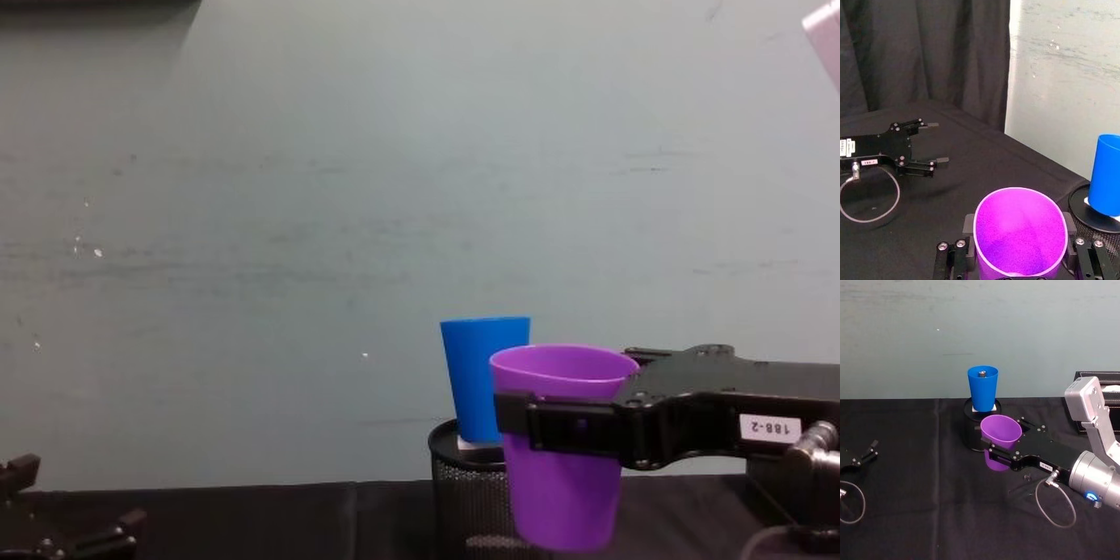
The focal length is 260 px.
From where the camera stands, is the surface at (938, 162) or the dark curtain located at (919, 39) closer? Answer: The surface at (938, 162) is the nearer one.
how far is it the surface at (938, 162) to the dark curtain located at (919, 39)
Report lengths in cm. Answer: About 53.3 centimeters, straight-line.
I want to know how far the surface at (881, 187) is from the surface at (973, 62). Report lengths in cm. Answer: About 58.0 centimeters, straight-line.
Checking: how far is the surface at (1007, 212) from my camera right now (cm)? Answer: It's 16.6 centimeters away.
What is the Euclidean distance between the surface at (1089, 215) and the surface at (1007, 212) (cm)? Answer: I'd say 17.8 centimeters.
Which would the camera see as farther away: the surface at (936, 38) or the surface at (1042, 172)? Answer: The surface at (936, 38) is deeper.
farther from camera: the surface at (1089, 215) or the surface at (881, 187)? Answer: The surface at (881, 187) is the farther one.
